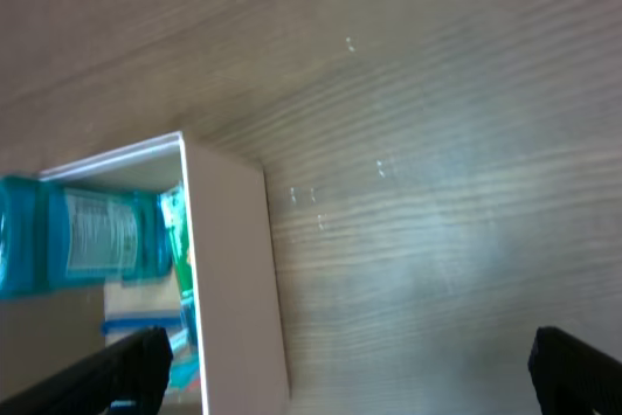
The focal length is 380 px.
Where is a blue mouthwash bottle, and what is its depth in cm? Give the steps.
Pixel: (63, 237)
Edge pixels: (64, 186), (75, 285)
Size in pixels = √((75 − 64)² + (285 − 186)²) = 100 px
Actual size ≈ 6.8 cm
Distance from the camera = focal length × actual size / size in pixels = 380 × 6.8 / 100 = 25.8 cm
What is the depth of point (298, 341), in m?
0.30
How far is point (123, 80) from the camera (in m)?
0.38
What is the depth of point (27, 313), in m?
0.29
